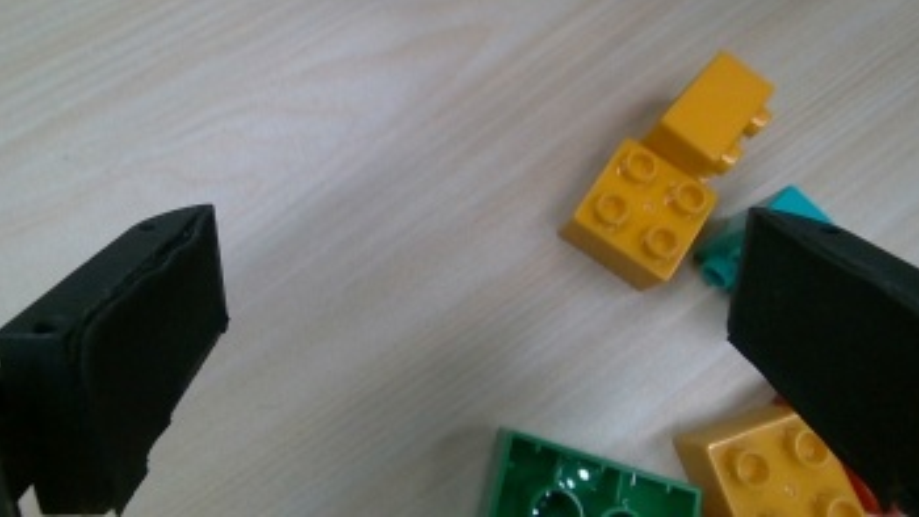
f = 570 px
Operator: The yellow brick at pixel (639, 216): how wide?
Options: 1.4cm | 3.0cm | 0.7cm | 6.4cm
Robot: 3.0cm
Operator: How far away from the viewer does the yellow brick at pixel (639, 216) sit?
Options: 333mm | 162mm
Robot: 162mm
